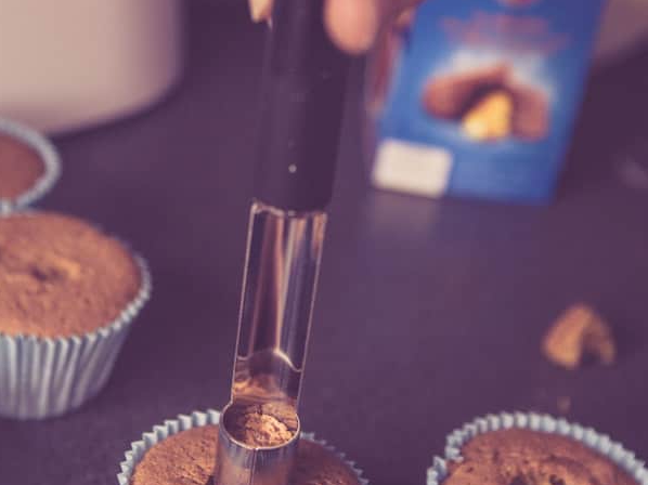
Ignore everything else; how wide is the cake crumb piece on counter, in cm? A rough figure will do.
Answer:
roughly 2 centimeters
Where along the depth axis is the cake crumb piece on counter, counting from the camera, in cm? A rough figure will do.
Answer:
roughly 58 centimeters
Please report the distance between the lens and the blue cardboard box. (Unit: cm) A rough figure will do.
Answer:
roughly 64 centimeters
